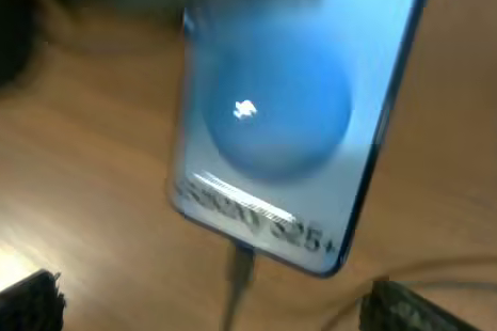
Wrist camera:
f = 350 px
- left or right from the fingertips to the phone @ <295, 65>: Right.
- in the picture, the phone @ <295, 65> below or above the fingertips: Above.
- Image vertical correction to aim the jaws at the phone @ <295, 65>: Up.
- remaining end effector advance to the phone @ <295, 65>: 4.4 cm.
